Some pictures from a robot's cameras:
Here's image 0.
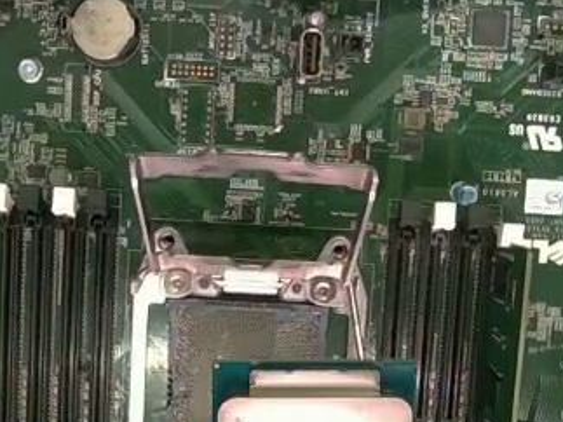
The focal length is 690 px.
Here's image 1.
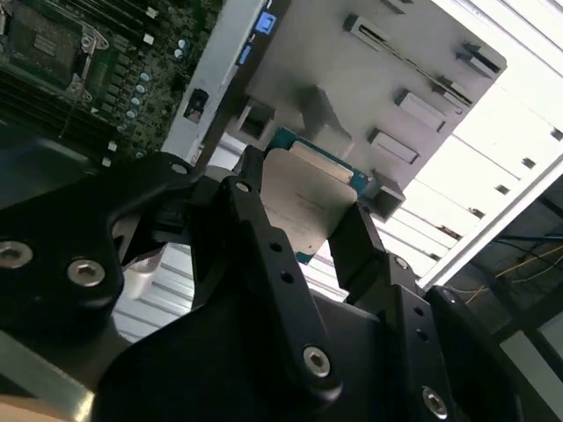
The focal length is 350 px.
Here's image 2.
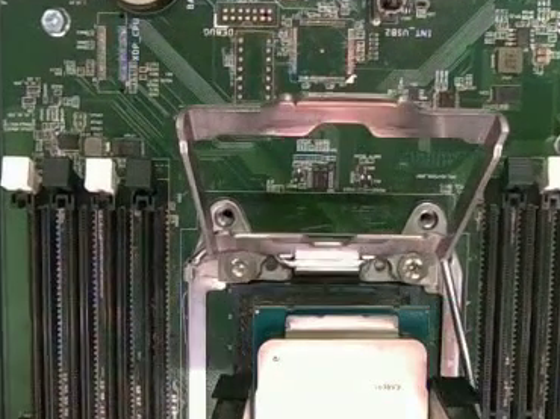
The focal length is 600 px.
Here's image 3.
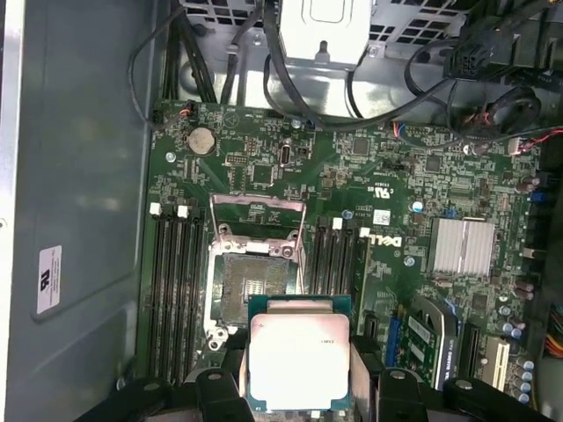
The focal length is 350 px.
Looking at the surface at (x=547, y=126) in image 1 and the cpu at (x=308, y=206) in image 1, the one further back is the surface at (x=547, y=126) in image 1.
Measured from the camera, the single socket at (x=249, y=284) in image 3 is 27.5cm away.
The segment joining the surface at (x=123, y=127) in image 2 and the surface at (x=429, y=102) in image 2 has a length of 8.6cm.
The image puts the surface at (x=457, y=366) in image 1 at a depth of 9.7cm.
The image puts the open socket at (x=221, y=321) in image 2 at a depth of 17.1cm.
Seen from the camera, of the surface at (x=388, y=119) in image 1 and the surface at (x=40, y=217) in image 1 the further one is the surface at (x=388, y=119) in image 1.
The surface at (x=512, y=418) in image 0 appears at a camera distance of 19.9cm.
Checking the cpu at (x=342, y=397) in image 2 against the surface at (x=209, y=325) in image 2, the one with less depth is the cpu at (x=342, y=397) in image 2.
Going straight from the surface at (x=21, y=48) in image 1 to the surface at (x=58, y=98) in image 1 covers 4.9cm.
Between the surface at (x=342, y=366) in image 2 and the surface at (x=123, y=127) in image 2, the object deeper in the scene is the surface at (x=123, y=127) in image 2.
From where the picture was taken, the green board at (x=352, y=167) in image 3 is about 27.4cm away.
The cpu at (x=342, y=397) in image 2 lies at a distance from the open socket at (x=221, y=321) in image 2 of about 4.3cm.
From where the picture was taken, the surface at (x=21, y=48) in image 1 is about 32.0cm away.
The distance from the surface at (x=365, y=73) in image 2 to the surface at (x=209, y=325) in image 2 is 8.3cm.
